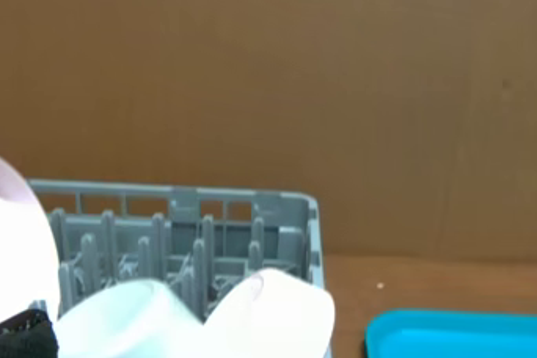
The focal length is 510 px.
**gripper has to go right for the small white bowl at pixel column 267, row 327?**
No.

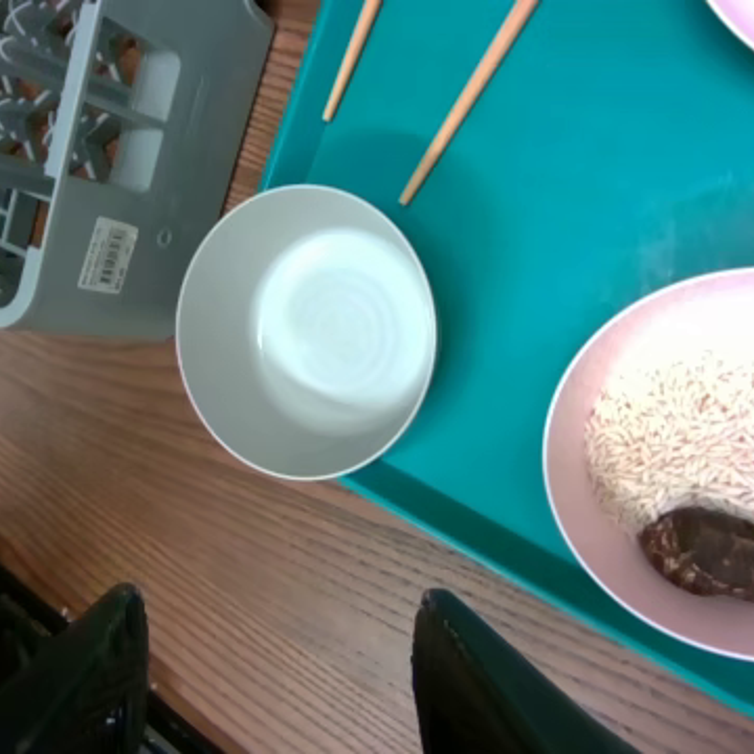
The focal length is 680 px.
**gripper has to go right for the teal tray at pixel column 652, row 166?**
Yes.

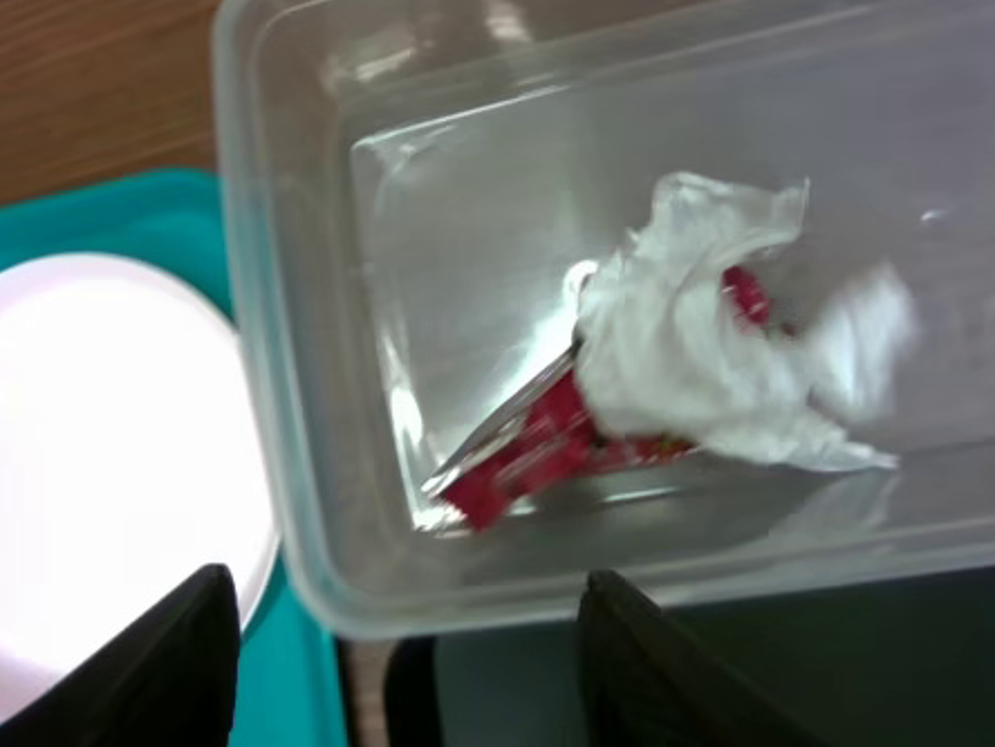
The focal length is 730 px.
**gripper has to go right for the round white plate at pixel column 63, row 469?**
No.

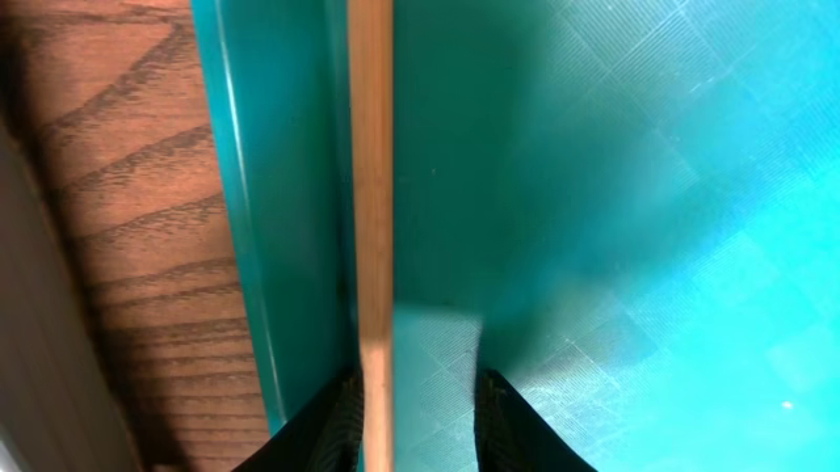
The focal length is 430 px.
**gripper has to go right for the teal tray at pixel column 617, row 126?**
Yes.

